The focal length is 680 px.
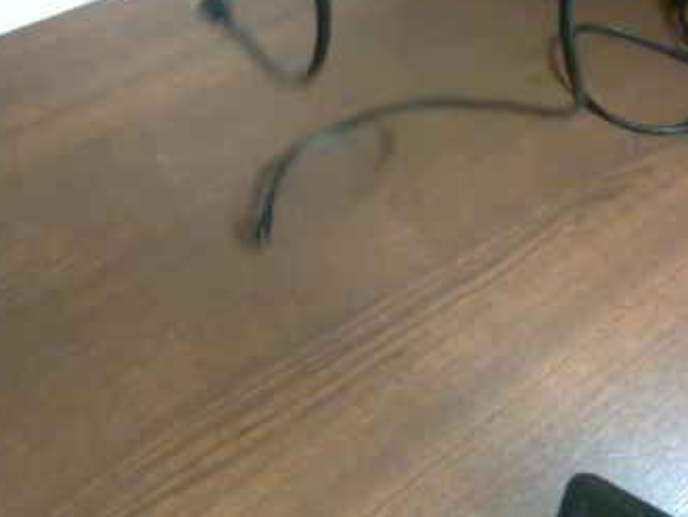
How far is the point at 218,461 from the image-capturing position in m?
0.396

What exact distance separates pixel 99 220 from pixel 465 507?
0.307 m

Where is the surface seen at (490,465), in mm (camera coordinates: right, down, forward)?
(87, 127, 431)

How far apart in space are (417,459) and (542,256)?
19.4 centimetres

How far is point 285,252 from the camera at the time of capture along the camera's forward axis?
488mm

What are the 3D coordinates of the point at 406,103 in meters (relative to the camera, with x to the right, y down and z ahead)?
(0.051, -0.133, 0.598)

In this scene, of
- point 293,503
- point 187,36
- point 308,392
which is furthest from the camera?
point 187,36

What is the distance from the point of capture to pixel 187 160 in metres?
0.517

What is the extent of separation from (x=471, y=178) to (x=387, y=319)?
6.07 inches

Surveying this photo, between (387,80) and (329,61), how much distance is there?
0.178 feet

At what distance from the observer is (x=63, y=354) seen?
1.346ft

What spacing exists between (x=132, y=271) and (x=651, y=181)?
42.7cm

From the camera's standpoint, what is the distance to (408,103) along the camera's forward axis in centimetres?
59.8

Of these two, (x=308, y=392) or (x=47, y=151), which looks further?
(x=47, y=151)

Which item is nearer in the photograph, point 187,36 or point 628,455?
point 628,455

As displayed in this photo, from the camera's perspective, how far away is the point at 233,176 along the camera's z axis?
20.35 inches

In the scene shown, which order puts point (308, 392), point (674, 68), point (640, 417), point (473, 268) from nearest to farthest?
point (308, 392), point (640, 417), point (473, 268), point (674, 68)

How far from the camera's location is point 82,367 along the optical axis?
40.8 centimetres

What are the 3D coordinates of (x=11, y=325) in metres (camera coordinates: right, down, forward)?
(-0.215, 0.043, 0.413)

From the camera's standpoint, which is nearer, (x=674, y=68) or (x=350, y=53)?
(x=350, y=53)

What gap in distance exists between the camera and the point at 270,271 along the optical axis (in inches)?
18.75

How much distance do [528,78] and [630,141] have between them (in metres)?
0.103

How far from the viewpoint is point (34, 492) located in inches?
14.23
